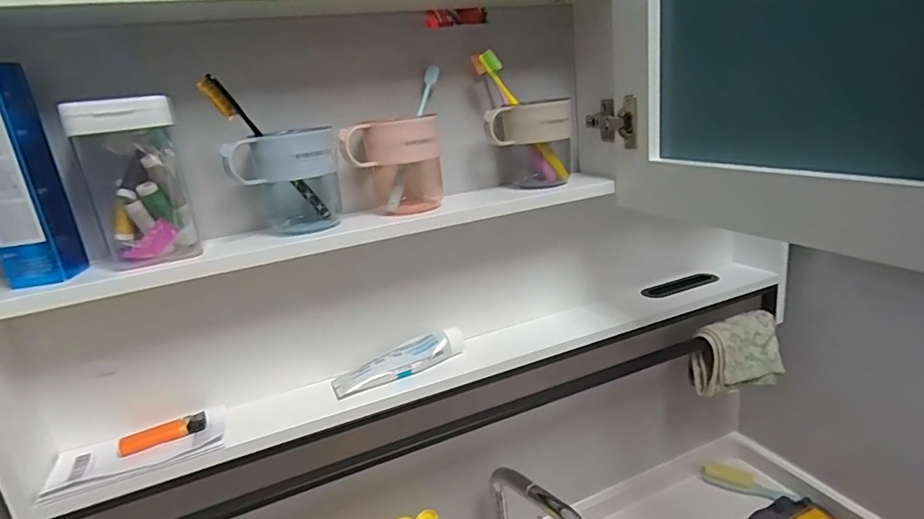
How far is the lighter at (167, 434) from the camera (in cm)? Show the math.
Edges: (117, 449), (207, 418)
Physical span across the view ≈ 9.9 cm
Span in the image = √((207 - 117)² + (449 - 418)²) = 95 px
Focal length ≈ 530 px
Distance = focal length × physical span / span in the image = 530 × 9.9 / 95 = 55.2 cm
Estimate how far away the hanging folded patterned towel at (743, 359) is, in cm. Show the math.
Edges: (689, 362), (779, 345)
Physical span across the view ≈ 14.1 cm
Span in the image = √((779 - 689)² + (362 - 345)²) = 92 px
Distance = focal length × physical span / span in the image = 530 × 14.1 / 92 = 81.2 cm
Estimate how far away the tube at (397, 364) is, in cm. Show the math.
Edges: (332, 388), (462, 337)
Physical span across the view ≈ 16.9 cm
Span in the image = √((462 - 332)² + (388 - 337)²) = 140 px
Distance = focal length × physical span / span in the image = 530 × 16.9 / 140 = 64.0 cm
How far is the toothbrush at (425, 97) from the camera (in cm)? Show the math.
Edges: (435, 65), (389, 212)
Physical span across the view ≈ 17.6 cm
Span in the image = √((435 - 389)² + (212 - 65)²) = 154 px
Distance = focal length × physical span / span in the image = 530 × 17.6 / 154 = 60.6 cm
